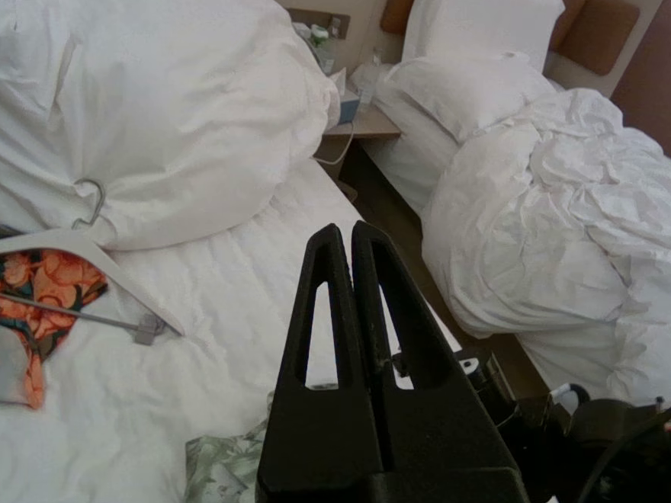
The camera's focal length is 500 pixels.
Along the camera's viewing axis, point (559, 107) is 163 centimeters out.
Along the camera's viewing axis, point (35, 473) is 59 centimeters out.
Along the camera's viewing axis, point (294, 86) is 110 centimeters out.
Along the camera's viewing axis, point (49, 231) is 79 centimeters out.
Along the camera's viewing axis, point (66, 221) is 81 centimeters out.
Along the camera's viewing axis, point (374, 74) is 183 centimeters out.
